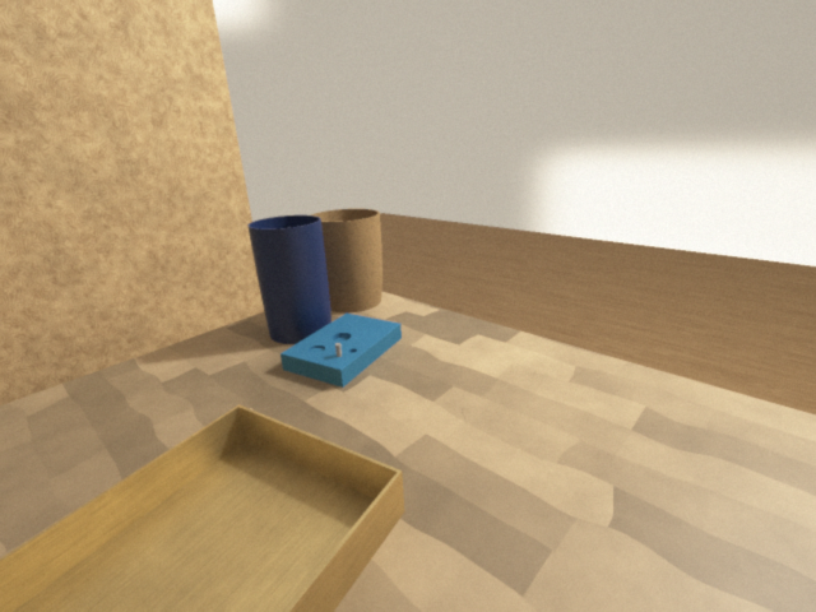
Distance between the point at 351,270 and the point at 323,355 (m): 0.163 meters
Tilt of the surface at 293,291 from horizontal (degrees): 89 degrees
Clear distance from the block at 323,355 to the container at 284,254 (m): 0.010 meters
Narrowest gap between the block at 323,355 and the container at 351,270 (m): 0.046 meters
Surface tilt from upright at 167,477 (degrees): 0 degrees
